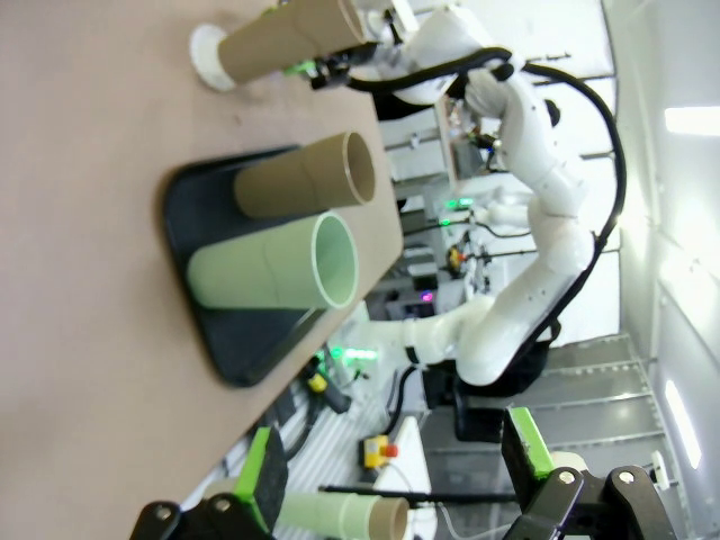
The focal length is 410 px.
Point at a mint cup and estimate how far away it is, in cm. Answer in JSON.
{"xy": [296, 264], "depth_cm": 33.1}
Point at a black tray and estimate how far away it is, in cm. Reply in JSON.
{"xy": [245, 340], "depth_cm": 47.5}
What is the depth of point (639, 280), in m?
3.79
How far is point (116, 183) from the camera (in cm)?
32.5
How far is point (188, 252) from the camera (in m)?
0.41
